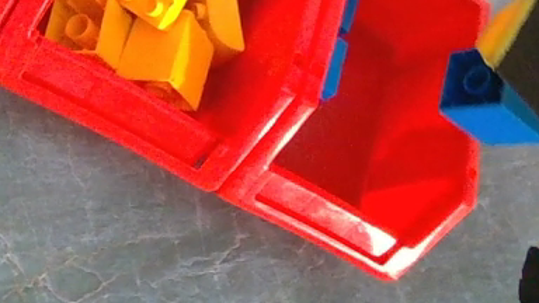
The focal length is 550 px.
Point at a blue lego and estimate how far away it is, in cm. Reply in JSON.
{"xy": [479, 101], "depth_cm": 24.2}
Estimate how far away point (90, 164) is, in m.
0.27
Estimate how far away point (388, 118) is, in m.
0.37
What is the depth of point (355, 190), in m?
0.35
